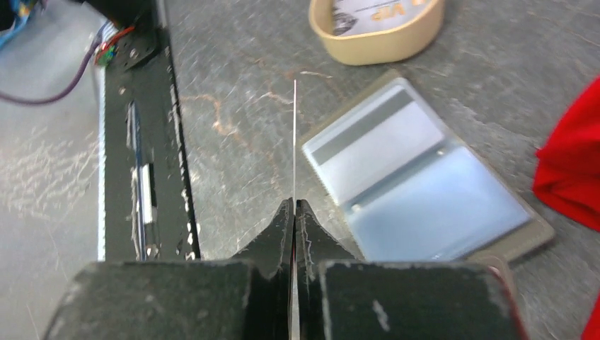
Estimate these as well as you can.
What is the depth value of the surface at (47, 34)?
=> Roughly 22.9 inches.
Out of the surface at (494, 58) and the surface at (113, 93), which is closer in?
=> The surface at (494, 58).
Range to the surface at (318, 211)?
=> Roughly 9.6 inches.
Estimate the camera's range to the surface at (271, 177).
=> Roughly 10.7 inches.
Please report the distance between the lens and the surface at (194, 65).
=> Roughly 14.5 inches.
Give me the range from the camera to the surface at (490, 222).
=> Roughly 7.0 inches.
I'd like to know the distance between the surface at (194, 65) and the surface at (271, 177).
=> Roughly 7.6 inches.
